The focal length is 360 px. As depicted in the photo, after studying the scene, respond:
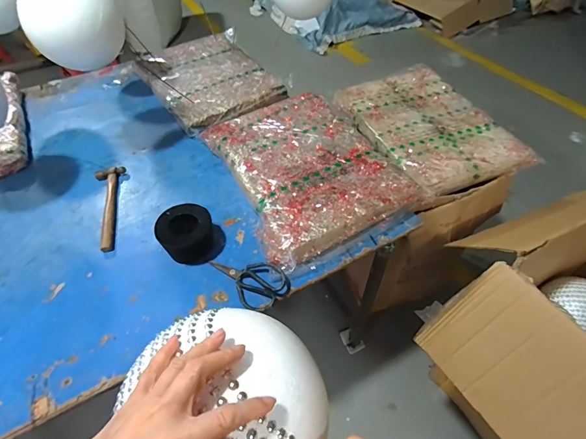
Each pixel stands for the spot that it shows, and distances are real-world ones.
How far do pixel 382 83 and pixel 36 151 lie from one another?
1.138m

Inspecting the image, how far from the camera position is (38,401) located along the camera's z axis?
617mm

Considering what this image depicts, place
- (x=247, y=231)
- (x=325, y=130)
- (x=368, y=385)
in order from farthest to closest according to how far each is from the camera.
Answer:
1. (x=368, y=385)
2. (x=325, y=130)
3. (x=247, y=231)

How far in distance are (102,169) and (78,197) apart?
10.8 centimetres

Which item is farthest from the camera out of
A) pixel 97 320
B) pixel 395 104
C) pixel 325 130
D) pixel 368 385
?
pixel 368 385

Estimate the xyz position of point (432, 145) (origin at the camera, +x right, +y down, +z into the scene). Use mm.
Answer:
(391, -209, 1011)

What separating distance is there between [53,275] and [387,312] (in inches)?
43.41

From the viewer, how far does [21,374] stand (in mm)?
642

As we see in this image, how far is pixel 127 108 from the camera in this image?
1243mm

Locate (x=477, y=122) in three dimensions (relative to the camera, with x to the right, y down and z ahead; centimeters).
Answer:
(55.6, -29.2, 108.4)

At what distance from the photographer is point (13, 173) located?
101.8 centimetres

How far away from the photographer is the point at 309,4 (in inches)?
42.80

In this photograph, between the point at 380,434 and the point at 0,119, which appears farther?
the point at 380,434

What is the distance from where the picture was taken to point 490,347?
735mm

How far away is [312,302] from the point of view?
4.666 ft

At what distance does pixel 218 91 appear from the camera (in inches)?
46.41

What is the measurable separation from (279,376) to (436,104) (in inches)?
42.97

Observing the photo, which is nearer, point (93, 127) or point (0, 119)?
point (0, 119)

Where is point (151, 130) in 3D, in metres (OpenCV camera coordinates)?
(-0.444, -0.281, 1.133)

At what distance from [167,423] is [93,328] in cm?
57.7

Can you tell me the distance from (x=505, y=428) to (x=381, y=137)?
74.9 cm

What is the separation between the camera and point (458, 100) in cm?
116.2

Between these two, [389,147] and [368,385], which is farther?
[368,385]
